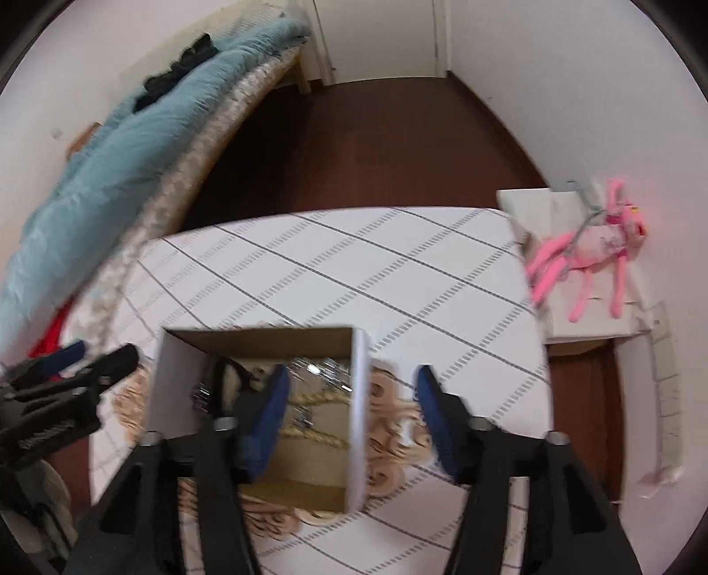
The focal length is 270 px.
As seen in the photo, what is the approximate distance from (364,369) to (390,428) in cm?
7.9

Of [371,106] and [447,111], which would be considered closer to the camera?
[447,111]

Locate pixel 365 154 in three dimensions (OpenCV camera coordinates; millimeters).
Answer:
(57, -631, 1061)

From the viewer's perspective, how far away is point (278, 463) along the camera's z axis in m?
0.198

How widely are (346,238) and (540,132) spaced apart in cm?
97.4

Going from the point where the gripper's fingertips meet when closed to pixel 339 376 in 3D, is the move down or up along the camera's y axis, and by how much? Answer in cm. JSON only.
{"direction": "down", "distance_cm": 2.8}

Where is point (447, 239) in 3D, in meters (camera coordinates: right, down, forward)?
(0.101, -0.065, 0.273)

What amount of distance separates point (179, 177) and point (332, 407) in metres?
0.586

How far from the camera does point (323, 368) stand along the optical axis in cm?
22.9

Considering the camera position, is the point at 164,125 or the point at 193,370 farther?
the point at 164,125

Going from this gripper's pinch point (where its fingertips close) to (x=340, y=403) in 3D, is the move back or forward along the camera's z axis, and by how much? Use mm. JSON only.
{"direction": "forward", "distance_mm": 85}

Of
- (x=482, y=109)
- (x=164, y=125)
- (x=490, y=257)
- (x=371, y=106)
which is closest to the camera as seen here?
(x=490, y=257)

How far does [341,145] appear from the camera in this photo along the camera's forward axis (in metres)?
1.119

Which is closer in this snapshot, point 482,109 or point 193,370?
point 193,370

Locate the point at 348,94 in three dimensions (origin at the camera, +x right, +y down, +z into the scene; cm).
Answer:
(-2.1, -136.2, 142.9)

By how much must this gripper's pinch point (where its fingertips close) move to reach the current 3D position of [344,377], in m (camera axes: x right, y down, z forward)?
(-0.008, 0.028, 0.094)

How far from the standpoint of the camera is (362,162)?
1035 mm

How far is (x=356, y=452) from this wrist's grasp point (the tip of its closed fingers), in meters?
0.049

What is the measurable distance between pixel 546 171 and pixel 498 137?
1.475 feet

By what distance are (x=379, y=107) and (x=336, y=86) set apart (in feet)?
2.025

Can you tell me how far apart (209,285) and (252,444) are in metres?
0.273

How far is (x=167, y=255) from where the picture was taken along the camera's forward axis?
0.339 m

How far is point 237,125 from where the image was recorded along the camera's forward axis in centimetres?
70.0

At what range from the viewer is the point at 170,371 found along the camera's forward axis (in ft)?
0.647

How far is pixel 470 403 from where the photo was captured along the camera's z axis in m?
0.199

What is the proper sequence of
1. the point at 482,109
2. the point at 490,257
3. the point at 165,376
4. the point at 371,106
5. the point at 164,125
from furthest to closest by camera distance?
the point at 371,106 → the point at 482,109 → the point at 164,125 → the point at 490,257 → the point at 165,376

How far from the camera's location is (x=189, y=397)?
217 mm
